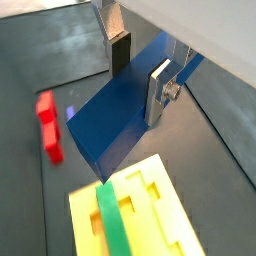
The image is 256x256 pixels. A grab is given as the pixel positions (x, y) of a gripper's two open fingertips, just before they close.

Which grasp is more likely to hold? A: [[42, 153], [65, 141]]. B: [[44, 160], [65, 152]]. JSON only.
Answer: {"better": "A", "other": "off_balance"}

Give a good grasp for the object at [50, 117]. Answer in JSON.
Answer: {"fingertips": [[33, 128], [61, 117]]}

